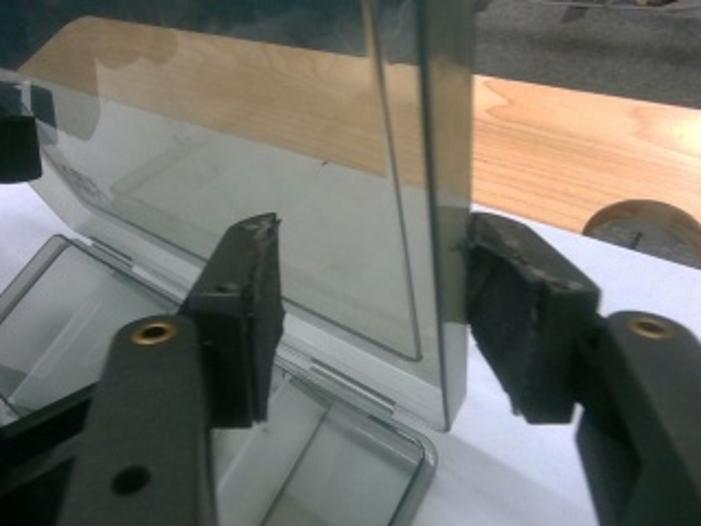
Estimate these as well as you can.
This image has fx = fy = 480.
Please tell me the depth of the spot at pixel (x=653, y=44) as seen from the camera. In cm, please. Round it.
115

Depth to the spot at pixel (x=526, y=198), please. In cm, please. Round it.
24

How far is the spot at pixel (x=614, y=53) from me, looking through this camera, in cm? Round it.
117

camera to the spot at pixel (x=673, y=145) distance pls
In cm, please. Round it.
23

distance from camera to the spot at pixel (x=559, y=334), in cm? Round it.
8

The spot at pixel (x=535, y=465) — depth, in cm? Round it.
16

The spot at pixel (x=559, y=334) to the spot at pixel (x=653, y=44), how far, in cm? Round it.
139

